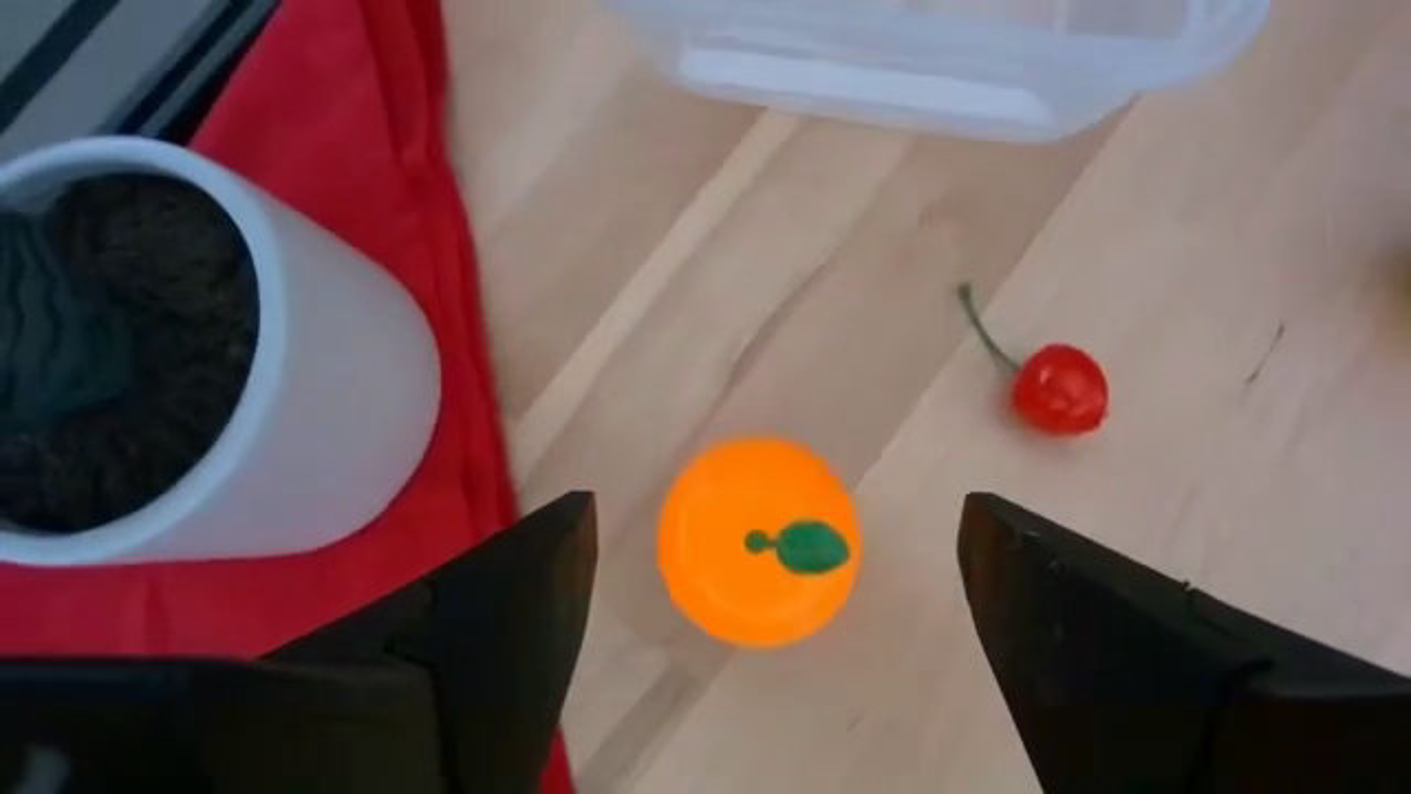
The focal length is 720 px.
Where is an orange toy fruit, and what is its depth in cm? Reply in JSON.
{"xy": [757, 532], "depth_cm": 16.5}
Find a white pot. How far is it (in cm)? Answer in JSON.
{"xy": [300, 473], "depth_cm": 16.3}
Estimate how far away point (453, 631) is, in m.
0.07
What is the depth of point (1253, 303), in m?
0.21
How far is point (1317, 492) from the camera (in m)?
0.20
